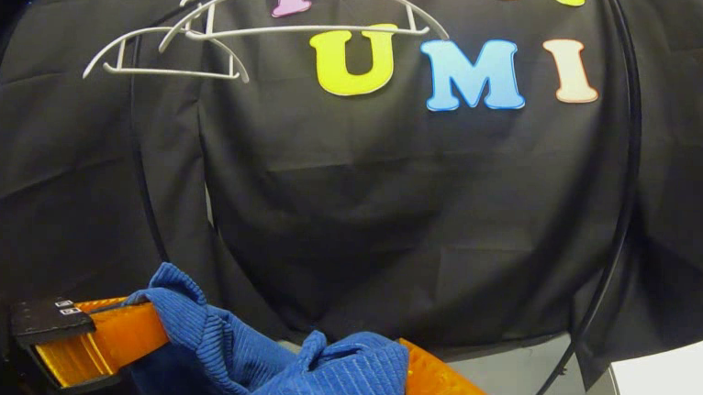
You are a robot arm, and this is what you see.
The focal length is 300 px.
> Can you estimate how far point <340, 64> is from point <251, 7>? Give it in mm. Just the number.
548
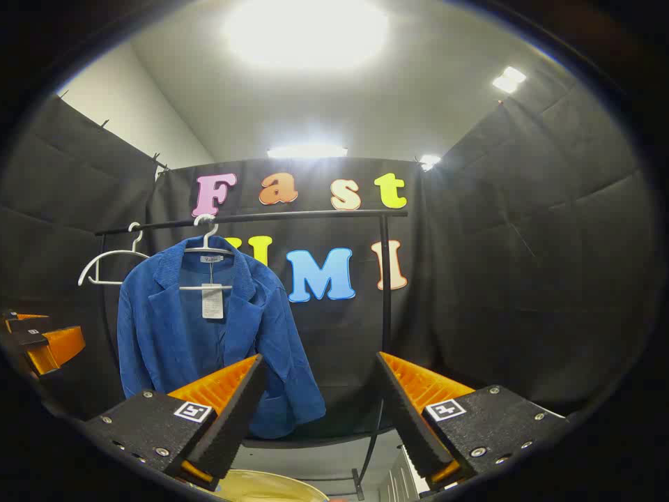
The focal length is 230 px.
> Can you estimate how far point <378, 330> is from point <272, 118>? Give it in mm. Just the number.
2570
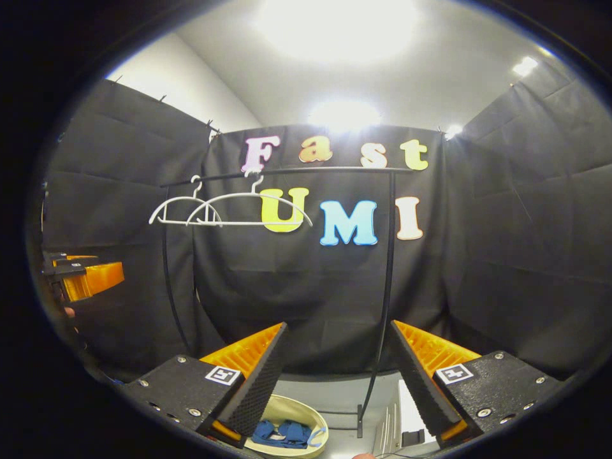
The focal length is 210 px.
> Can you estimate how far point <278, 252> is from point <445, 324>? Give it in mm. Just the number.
1108
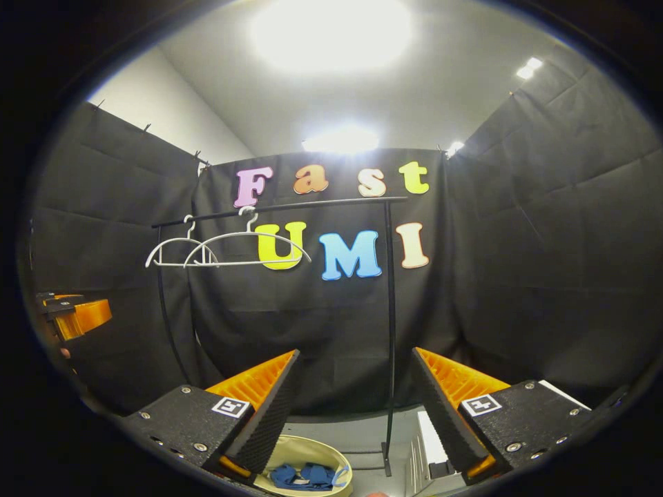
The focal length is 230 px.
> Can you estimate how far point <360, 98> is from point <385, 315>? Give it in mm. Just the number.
2477
